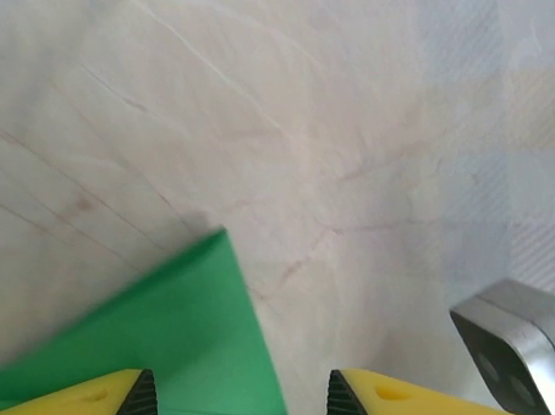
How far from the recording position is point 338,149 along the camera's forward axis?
157 millimetres

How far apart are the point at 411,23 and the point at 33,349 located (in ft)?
0.59

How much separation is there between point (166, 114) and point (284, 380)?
8.2 cm

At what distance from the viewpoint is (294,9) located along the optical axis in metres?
0.14

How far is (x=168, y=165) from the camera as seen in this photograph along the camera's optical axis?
104 millimetres

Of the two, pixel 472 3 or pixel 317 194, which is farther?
pixel 472 3

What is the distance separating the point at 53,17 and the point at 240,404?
0.10 metres

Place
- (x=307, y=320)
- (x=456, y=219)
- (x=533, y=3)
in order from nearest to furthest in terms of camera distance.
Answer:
(x=307, y=320) < (x=456, y=219) < (x=533, y=3)

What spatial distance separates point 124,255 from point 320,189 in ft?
0.24

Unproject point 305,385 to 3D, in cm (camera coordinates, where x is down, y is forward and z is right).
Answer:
(5.4, 14.5, 0.8)

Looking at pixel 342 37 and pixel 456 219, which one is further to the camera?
pixel 456 219

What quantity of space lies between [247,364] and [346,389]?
0.157 feet

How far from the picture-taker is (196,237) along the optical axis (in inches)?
4.35

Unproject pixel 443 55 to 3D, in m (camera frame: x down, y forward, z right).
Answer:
(-0.069, 0.224, 0.075)

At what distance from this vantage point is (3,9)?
0.250ft

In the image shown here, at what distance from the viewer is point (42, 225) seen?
0.08 metres

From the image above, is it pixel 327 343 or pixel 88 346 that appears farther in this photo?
pixel 327 343

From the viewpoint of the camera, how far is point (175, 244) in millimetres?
106

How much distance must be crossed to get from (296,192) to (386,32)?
3.22 inches

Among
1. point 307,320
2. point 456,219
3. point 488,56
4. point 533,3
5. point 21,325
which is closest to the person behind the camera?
point 21,325

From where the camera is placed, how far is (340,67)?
0.516 ft

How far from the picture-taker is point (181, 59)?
10.6cm

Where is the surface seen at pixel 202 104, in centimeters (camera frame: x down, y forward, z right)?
(-2.4, 11.1, -1.8)
